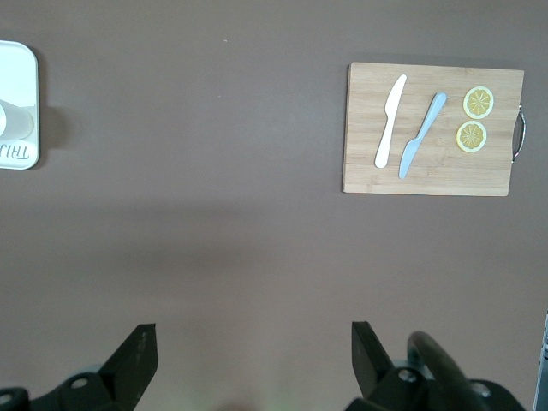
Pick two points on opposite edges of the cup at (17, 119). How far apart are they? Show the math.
Actual size ≈ 5.5 cm
Edges: (17, 106), (17, 139)
Apparent size = 139 − 106 = 33 px
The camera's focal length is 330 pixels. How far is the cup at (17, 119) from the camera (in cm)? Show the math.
Depth = focal length × actual size / apparent size = 330 × 5.5 / 33 = 55.0 cm
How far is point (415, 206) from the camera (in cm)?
65.6
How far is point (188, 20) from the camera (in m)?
0.59
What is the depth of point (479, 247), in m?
0.68
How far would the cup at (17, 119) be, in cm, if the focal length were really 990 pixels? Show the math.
Depth = focal length × actual size / apparent size = 990 × 5.5 / 33 = 165.0 cm
